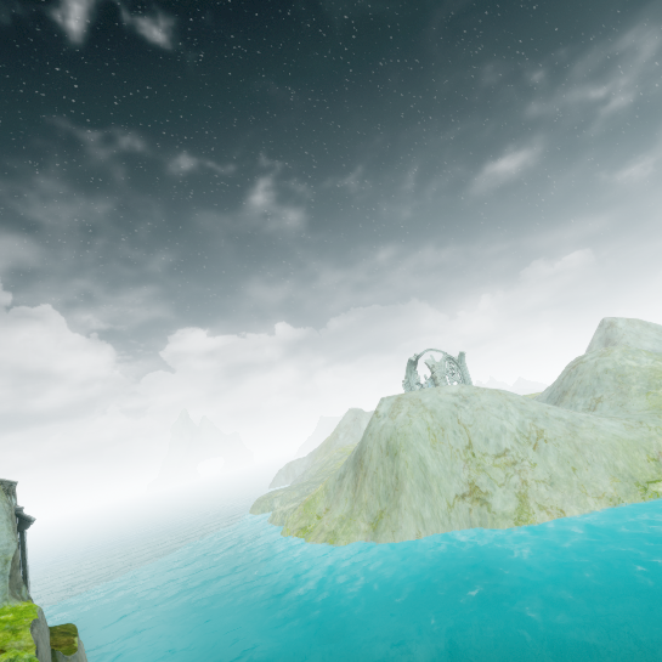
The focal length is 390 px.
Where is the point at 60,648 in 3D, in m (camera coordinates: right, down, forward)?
(-8.88, 10.46, 12.01)

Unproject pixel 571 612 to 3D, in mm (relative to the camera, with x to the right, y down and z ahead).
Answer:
(9844, 11649, 15739)

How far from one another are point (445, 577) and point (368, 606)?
454 centimetres

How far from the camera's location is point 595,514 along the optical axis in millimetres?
19596

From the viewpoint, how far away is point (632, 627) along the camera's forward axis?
14.7m

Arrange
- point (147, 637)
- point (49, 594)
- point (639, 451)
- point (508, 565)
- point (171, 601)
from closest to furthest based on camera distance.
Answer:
point (508, 565), point (639, 451), point (147, 637), point (171, 601), point (49, 594)

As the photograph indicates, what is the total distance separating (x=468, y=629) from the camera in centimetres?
1686

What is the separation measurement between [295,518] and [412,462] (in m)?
14.1

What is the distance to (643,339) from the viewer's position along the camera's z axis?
6535cm

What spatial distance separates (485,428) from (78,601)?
43.5m

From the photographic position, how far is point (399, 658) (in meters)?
16.8

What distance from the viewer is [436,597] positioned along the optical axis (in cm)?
1977

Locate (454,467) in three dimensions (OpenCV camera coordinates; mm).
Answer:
(7769, 8714, 24352)

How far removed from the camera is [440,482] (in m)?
23.9

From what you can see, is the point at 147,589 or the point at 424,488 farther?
the point at 147,589

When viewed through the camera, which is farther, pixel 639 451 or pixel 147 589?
pixel 147 589

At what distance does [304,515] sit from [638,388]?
26654 millimetres

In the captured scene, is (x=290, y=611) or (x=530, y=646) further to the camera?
(x=290, y=611)

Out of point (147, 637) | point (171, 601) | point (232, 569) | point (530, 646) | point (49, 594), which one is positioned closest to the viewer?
point (530, 646)

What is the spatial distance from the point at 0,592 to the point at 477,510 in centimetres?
2136

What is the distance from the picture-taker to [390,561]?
22442 mm

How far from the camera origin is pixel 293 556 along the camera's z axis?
2776cm

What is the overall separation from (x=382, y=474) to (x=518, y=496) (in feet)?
27.7
